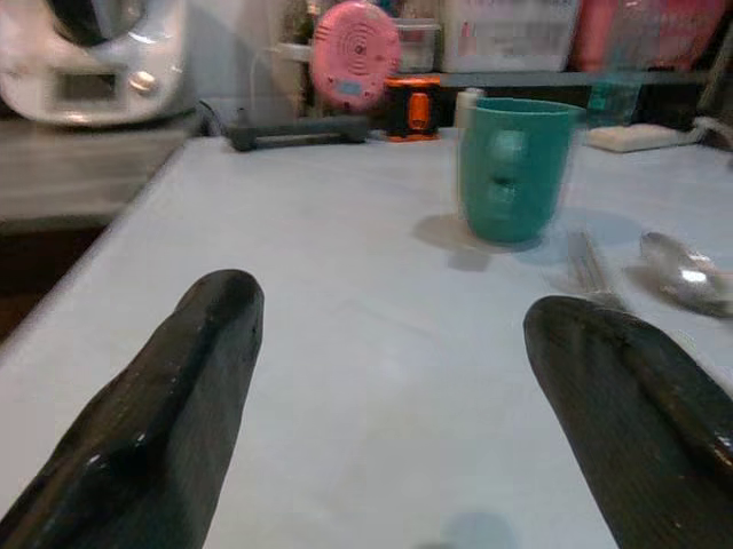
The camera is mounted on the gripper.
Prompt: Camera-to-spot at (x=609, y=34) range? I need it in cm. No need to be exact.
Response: 74 centimeters, roughly.

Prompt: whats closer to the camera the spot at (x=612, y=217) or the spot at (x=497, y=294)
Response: The spot at (x=497, y=294) is closer to the camera.

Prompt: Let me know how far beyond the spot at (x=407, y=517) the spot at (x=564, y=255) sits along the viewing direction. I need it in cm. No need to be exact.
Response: 18 centimeters.

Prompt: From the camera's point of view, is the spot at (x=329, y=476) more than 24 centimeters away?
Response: no

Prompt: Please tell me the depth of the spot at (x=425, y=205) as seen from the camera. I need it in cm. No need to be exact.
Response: The spot at (x=425, y=205) sits about 42 centimeters away.

